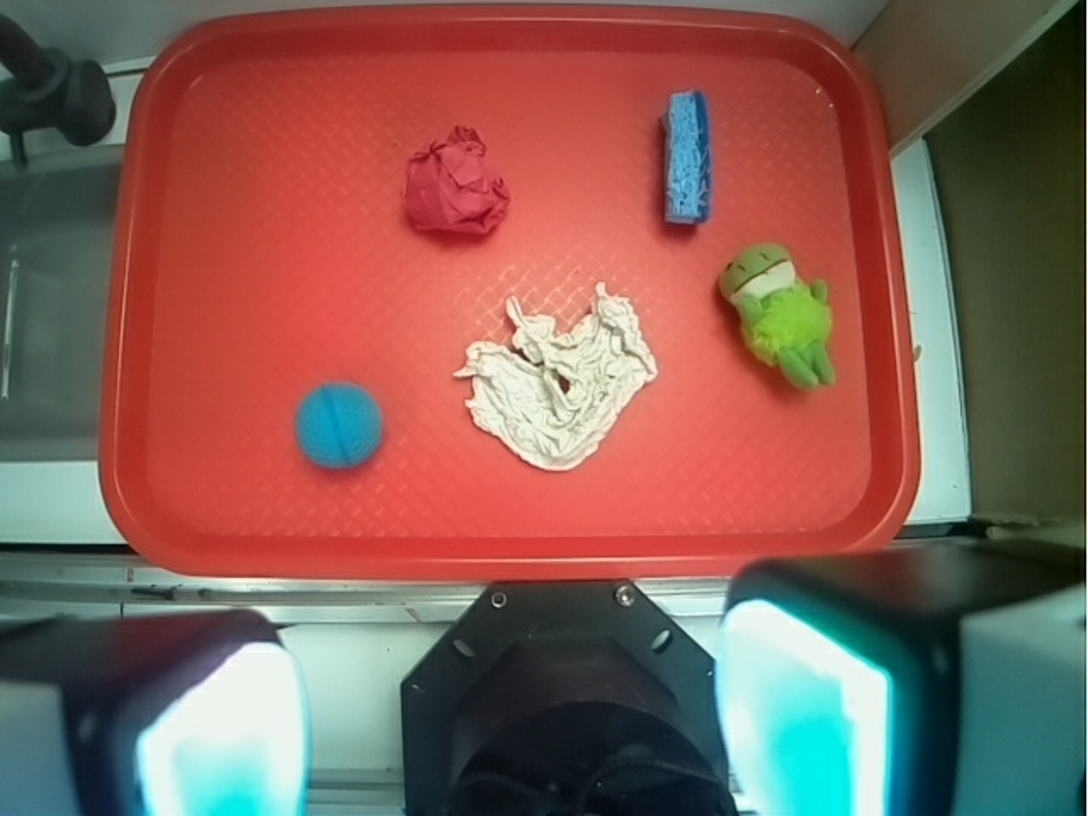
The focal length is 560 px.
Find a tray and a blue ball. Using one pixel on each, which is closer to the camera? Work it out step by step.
Tray: at (220, 255), depth ≈ 30.5 cm
Blue ball: at (337, 424), depth ≈ 27.3 cm
Compare the depths: 27.3 < 30.5
Closer to the camera: blue ball
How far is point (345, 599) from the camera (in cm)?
29.4
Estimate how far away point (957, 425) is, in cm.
31.9
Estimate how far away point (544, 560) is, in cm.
27.7
